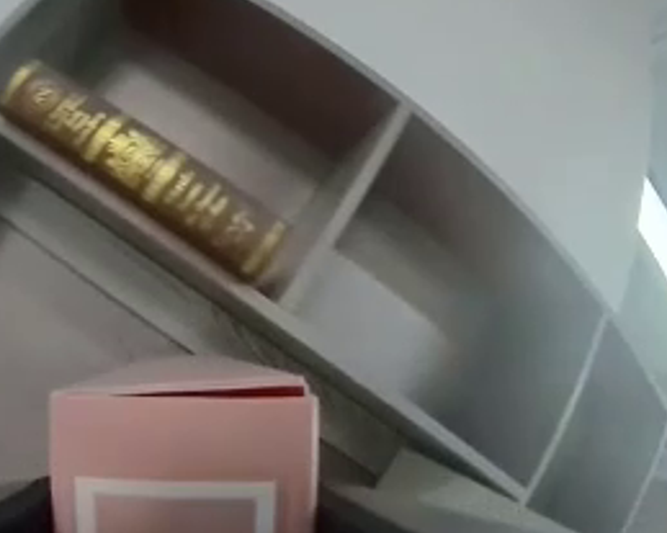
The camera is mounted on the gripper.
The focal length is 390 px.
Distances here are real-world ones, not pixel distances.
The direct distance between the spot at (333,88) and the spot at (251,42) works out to 87 mm.
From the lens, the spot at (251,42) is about 338 mm away.
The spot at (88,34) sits 316 mm from the camera.
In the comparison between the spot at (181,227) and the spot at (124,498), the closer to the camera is the spot at (124,498).
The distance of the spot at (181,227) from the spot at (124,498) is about 192 mm.
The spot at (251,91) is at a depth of 401 mm.
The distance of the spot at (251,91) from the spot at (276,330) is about 265 mm.
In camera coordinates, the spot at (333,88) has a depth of 353 mm.
